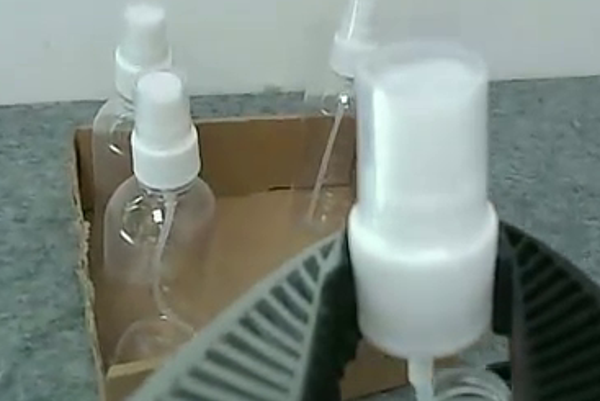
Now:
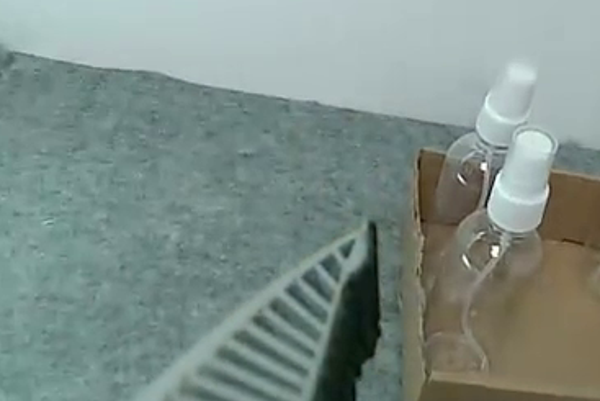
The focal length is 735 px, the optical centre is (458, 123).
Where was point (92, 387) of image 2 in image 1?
out of view
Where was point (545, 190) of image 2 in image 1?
[191, 134]
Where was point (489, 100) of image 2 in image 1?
[120, 52]
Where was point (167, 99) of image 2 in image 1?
out of view
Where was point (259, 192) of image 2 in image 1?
out of view
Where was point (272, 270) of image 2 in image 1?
out of view
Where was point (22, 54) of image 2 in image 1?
out of view
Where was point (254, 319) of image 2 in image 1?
on the gripper
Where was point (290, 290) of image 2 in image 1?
on the gripper
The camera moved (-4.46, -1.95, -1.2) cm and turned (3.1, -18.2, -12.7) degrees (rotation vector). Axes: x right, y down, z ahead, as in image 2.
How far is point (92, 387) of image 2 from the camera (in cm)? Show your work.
Same point in image 1: out of view, so can't triangulate
Depth by eye ≈ 31.9 cm
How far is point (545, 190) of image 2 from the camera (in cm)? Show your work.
Same point in image 1: (191, 134)
Lens distortion: small
Without the rotation = (191, 134) rotated by (-3.1, 18.2, 12.7) degrees = (433, 141)
Disparity in x = 433 − 545 = -112 px
Pixels from centre = 433 − 458 = -25 px
Depth = (focal length × move right − pixels from centre × move ahead) ÷ disparity = (735 × (-4.46) − (-25) × (-1.2)) ÷ (-112) = (-3278.1 − 30) ÷ (-112) = -3308.1 ÷ (-112) = 29.5 cm
